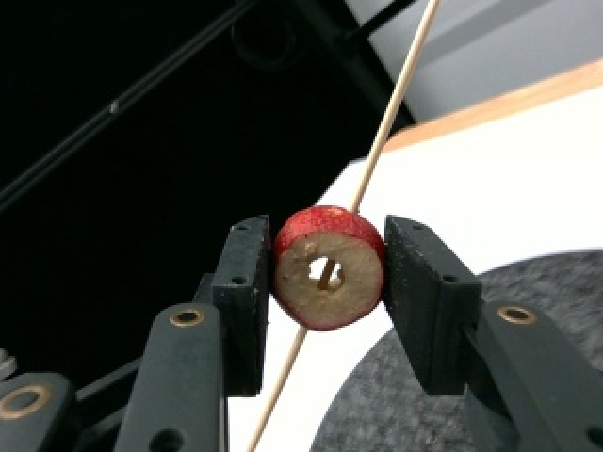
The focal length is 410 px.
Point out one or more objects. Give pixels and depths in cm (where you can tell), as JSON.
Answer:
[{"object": "cored red fruit slice", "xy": [328, 270]}, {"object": "plate", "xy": [575, 311], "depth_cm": 17.8}, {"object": "skewer", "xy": [392, 104]}]

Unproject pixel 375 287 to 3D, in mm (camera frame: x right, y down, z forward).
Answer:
(18, 15, 98)

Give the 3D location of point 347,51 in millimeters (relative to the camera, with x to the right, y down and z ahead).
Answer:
(168, -636, 1494)

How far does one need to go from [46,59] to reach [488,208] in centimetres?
131.7

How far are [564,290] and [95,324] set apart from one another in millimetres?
1312

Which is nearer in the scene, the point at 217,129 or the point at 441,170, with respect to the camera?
the point at 441,170

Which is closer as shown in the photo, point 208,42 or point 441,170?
point 441,170

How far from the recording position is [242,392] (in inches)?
3.11

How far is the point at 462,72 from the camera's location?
5.363ft

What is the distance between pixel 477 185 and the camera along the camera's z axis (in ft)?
1.100

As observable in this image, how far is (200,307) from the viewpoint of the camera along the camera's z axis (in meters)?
0.073

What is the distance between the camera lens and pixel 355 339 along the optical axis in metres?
0.295

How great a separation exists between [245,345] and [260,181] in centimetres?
143.9

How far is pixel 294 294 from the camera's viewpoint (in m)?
0.096

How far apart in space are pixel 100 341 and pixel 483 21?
168.3cm

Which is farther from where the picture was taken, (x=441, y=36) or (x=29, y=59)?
(x=441, y=36)

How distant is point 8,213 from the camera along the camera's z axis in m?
1.115

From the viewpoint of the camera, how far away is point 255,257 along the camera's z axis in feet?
0.286
